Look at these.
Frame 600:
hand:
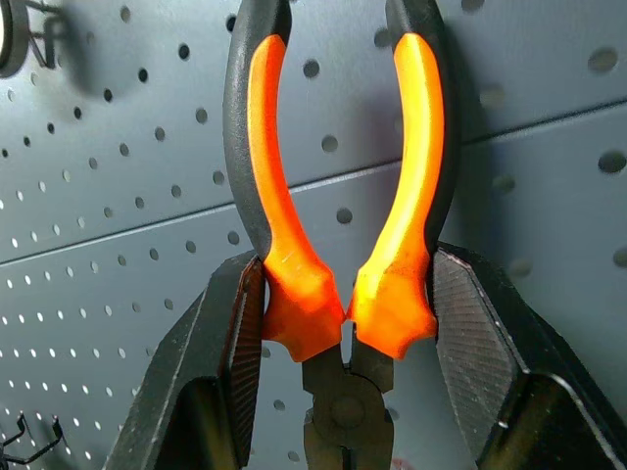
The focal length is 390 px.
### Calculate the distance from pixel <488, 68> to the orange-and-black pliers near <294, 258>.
Approx. 0.081 metres

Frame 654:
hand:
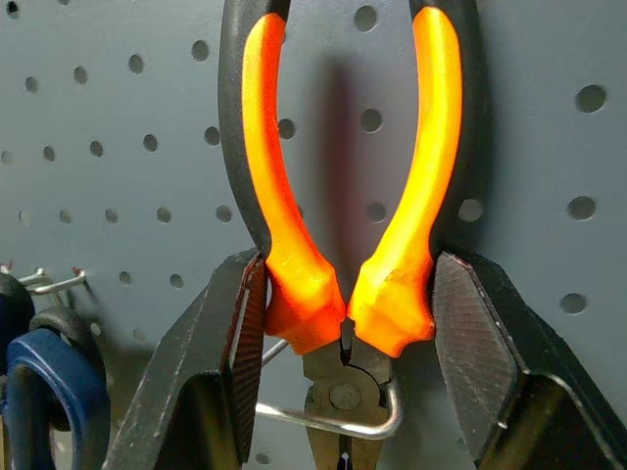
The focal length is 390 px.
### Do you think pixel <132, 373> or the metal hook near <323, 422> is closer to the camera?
The metal hook near <323, 422>

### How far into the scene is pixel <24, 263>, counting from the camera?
Approx. 0.161 metres

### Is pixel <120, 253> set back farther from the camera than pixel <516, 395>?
Yes

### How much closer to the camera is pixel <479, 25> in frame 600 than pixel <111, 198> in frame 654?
0.028 metres

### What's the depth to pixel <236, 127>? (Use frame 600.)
Approx. 0.083 metres

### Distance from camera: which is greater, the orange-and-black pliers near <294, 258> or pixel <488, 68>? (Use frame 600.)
Pixel <488, 68>

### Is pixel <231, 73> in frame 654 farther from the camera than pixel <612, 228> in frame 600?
No

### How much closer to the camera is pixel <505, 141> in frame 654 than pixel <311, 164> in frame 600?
0.049 metres

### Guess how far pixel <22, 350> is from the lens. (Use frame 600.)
Approx. 0.249 metres

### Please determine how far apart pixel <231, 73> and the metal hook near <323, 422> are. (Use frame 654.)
Approx. 0.090 metres

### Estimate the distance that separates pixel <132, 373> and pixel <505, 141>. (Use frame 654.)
Approx. 0.159 metres

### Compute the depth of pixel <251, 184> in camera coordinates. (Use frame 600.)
Approx. 0.083 metres

